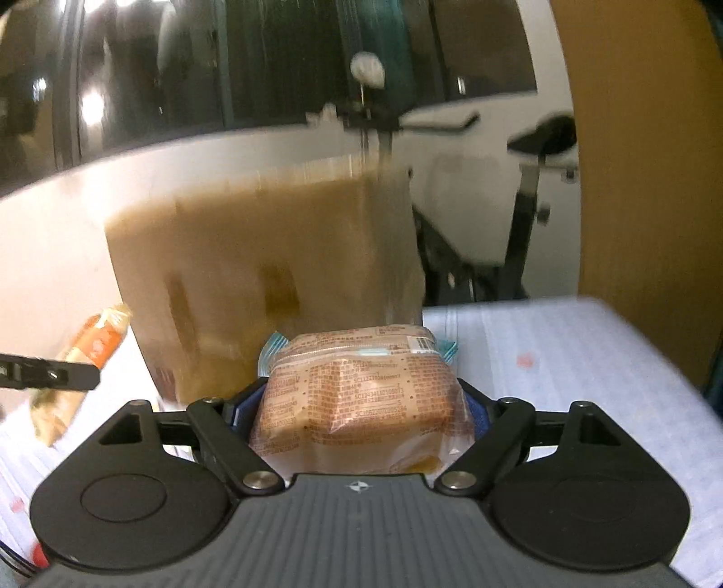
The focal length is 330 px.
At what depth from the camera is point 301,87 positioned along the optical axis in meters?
1.559

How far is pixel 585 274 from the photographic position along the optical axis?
508 millimetres

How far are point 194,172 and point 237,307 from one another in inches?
46.56

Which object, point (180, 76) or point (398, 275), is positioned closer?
point (398, 275)

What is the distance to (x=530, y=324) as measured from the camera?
420 millimetres

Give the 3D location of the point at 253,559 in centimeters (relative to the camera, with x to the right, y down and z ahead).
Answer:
(-1.5, 3.7, 3.5)

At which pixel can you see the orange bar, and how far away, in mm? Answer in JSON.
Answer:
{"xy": [97, 343], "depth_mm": 183}

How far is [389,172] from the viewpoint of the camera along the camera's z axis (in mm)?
234

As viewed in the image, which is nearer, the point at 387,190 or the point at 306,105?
the point at 387,190

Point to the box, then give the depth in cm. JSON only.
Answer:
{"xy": [253, 271], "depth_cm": 23.7}

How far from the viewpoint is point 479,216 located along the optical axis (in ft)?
4.267

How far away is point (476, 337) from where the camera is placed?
1.358 feet

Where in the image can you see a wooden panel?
[641, 180]

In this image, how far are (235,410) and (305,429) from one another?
0.024 m

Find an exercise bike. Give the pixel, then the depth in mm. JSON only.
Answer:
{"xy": [528, 203], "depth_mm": 865}

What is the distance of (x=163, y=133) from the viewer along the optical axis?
1.167 m

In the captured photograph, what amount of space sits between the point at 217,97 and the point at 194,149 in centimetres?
38.9

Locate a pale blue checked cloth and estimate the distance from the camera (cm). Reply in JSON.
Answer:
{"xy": [564, 362], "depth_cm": 32.4}

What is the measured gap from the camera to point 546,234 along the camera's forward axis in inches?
41.56

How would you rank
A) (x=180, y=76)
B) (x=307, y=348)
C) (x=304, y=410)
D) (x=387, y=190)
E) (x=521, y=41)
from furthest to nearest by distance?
1. (x=180, y=76)
2. (x=521, y=41)
3. (x=387, y=190)
4. (x=307, y=348)
5. (x=304, y=410)

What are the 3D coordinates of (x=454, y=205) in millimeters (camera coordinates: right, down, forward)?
(411, -405, 1392)

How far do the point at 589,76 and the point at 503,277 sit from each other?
0.712 meters
